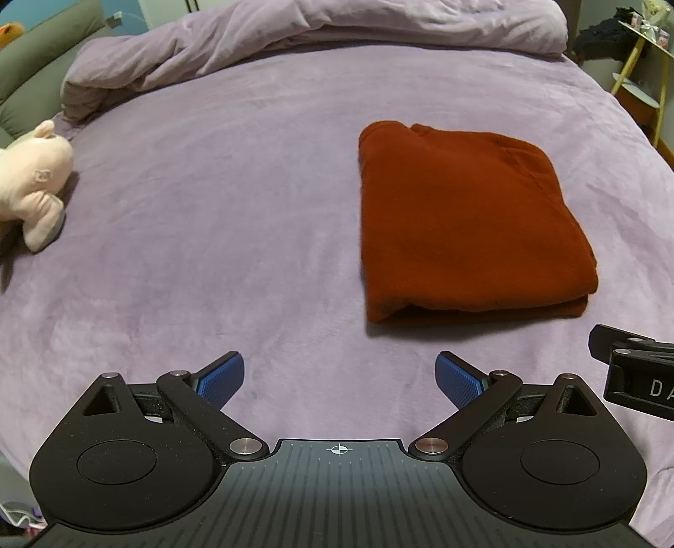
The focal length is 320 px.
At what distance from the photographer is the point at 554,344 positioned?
0.735 ft

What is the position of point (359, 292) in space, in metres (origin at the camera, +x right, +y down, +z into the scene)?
(0.019, 0.012, 0.280)

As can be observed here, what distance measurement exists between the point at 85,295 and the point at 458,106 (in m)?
0.624

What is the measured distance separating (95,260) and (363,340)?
1.267ft

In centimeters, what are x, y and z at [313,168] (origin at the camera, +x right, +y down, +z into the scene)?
(-3.1, -13.9, 38.2)

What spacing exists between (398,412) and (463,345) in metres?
0.076

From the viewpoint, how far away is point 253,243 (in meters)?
0.328

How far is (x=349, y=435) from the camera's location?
0.214 metres

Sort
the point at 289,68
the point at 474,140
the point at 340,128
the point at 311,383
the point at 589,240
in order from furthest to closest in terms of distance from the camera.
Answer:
the point at 289,68 → the point at 340,128 → the point at 474,140 → the point at 589,240 → the point at 311,383

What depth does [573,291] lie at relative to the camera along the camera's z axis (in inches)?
8.62

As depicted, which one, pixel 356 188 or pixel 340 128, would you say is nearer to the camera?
pixel 356 188

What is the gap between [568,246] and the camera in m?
0.228

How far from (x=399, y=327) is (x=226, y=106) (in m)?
0.536

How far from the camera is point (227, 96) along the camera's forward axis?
554mm

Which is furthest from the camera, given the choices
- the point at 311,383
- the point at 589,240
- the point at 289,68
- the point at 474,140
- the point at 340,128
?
the point at 289,68

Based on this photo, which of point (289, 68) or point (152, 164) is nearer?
point (152, 164)

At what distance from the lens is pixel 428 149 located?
313 millimetres

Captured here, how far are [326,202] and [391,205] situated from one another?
0.097 meters

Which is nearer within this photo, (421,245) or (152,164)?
(421,245)

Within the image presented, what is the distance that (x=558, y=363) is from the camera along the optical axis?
8.44 inches

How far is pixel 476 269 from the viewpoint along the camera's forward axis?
23.2 centimetres

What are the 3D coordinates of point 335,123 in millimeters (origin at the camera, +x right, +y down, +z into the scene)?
(-4, -234, 436)

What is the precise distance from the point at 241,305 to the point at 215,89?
58.6 centimetres
